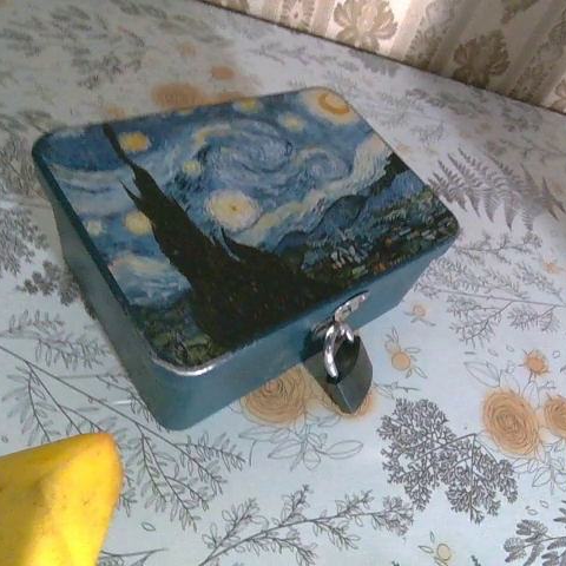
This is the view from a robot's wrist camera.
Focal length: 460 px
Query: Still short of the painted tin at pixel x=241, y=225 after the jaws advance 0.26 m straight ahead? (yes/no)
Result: No
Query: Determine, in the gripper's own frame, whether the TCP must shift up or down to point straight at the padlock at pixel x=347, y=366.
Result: Down
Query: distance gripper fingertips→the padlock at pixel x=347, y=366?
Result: 0.140 m
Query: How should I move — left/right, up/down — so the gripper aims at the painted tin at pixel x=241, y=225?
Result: Left 0.045 m, then up 0.007 m
